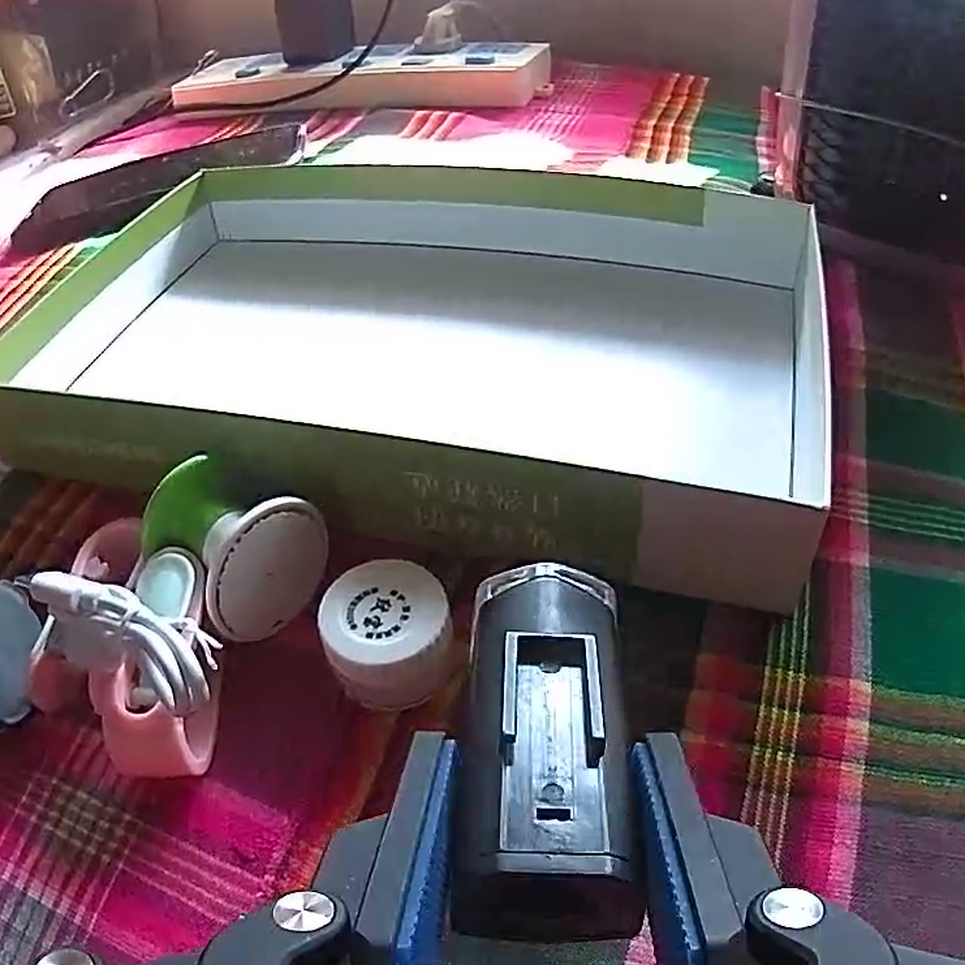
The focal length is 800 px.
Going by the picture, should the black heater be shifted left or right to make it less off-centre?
left
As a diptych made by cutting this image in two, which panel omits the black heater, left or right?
left
